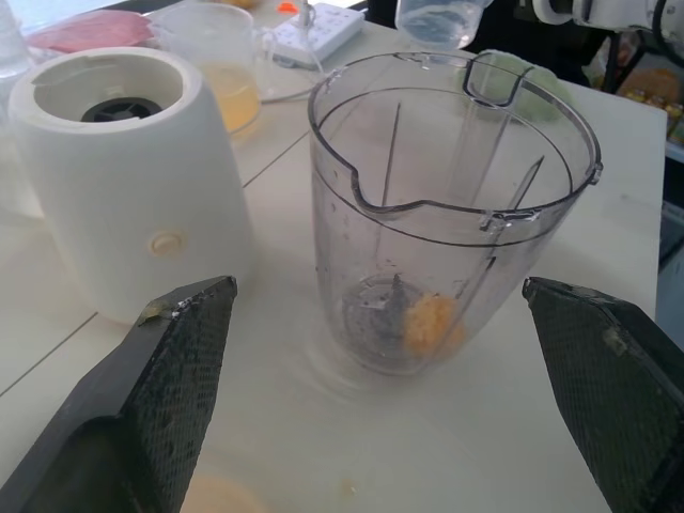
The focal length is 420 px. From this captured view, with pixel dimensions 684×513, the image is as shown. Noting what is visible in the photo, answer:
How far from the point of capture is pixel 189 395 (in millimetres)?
71

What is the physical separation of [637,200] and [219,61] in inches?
18.20

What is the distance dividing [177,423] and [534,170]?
0.653 ft

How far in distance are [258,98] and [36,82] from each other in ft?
0.843

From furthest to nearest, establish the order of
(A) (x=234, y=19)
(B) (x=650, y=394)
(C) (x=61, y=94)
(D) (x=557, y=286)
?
(A) (x=234, y=19) → (C) (x=61, y=94) → (D) (x=557, y=286) → (B) (x=650, y=394)

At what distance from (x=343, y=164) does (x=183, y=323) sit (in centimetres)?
9.8

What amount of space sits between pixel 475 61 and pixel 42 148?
229mm

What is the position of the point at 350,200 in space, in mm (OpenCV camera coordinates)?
(4, -21, 159)

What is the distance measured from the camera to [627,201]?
1.474 ft

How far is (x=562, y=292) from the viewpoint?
8.4 centimetres

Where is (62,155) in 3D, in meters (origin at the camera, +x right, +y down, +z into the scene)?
(-0.142, -0.052, 0.215)

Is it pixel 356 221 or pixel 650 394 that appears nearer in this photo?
pixel 650 394

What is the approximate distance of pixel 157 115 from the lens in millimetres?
221

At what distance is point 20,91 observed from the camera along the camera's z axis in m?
0.231

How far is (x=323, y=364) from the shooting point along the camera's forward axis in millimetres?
296

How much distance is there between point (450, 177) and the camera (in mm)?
260

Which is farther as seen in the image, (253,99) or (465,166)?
(253,99)

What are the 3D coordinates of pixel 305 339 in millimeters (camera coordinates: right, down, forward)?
(-25, 60, 309)

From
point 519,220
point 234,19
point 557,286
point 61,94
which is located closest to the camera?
point 557,286

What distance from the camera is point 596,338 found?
0.238 ft

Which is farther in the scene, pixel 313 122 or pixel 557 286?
pixel 313 122

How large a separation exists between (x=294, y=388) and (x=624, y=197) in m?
0.411

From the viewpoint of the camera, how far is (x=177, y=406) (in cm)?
6.6
